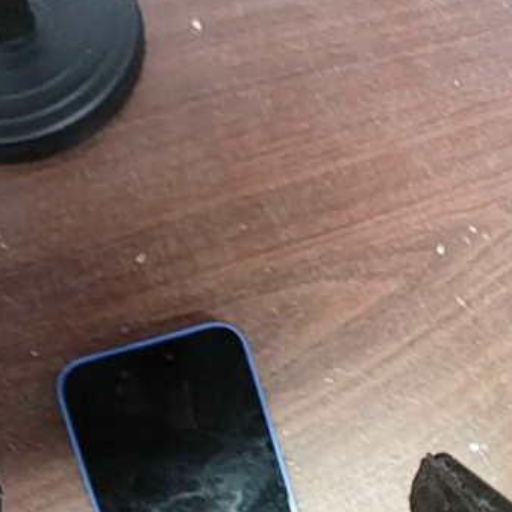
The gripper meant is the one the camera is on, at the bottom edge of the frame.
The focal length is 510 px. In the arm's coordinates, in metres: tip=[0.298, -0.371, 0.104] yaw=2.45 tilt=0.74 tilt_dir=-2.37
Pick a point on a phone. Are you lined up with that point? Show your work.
Phone: at (168, 426)
Spot straight below the gripper: (183, 443)
Offset right in the picture ≈ -0.005 m
Offset up in the picture ≈ 0.006 m
Picture right, in the arm's axes = (cos(yaw), sin(yaw)) = (cos(2.45), sin(2.45)) = (-0.770, 0.638)
Picture up, in the arm's axes = (-sin(yaw), cos(yaw)) = (-0.638, -0.770)
Move = offset right · picture right + offset up · picture up = -0.005 · (-0.770, 0.638) + 0.006 · (-0.638, -0.770) = (0.000, -0.008) m
Goal = tip + move = (0.298, -0.371) + (0.000, -0.008) = (0.298, -0.379) m
Distance to move = √(0.000² + (-0.008)²) = 0.008 m
Lined up (within 0.02 m)? 0.008 < 0.02, so yes
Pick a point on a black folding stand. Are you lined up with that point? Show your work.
Black folding stand: at (14, 78)
Spot straight below the gripper: (183, 443)
Offset right in the picture ≈ -0.072 m
Offset up in the picture ≈ 0.137 m
Picture right, in the arm's axes = (cos(yaw), sin(yaw)) = (cos(2.45), sin(2.45)) = (-0.770, 0.638)
Picture up, in the arm's axes = (-sin(yaw), cos(yaw)) = (-0.638, -0.770)
Move = offset right · picture right + offset up · picture up = -0.072 · (-0.770, 0.638) + 0.137 · (-0.638, -0.770) = (-0.032, -0.151) m
Goal = tip + move = (0.298, -0.371) + (-0.032, -0.151) = (0.266, -0.522) m
Distance to move = √((-0.032)² + (-0.151)²) = 0.154 m
Lined up (within 0.02 m)? 0.154 ≥ 0.02, so no
